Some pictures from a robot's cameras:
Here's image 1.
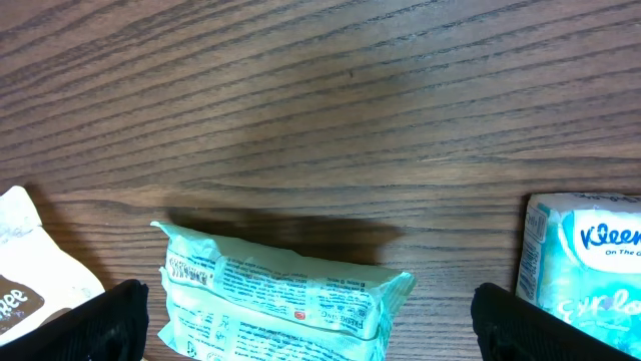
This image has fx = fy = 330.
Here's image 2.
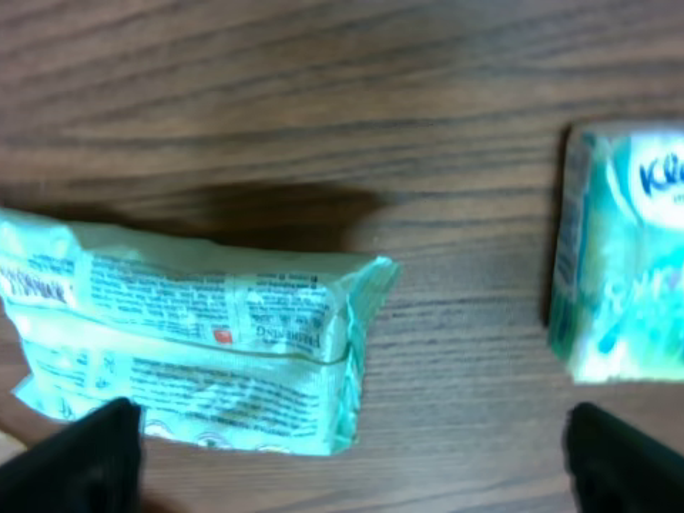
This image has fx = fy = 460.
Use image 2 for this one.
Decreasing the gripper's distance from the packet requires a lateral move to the left.
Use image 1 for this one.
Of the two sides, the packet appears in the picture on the left.
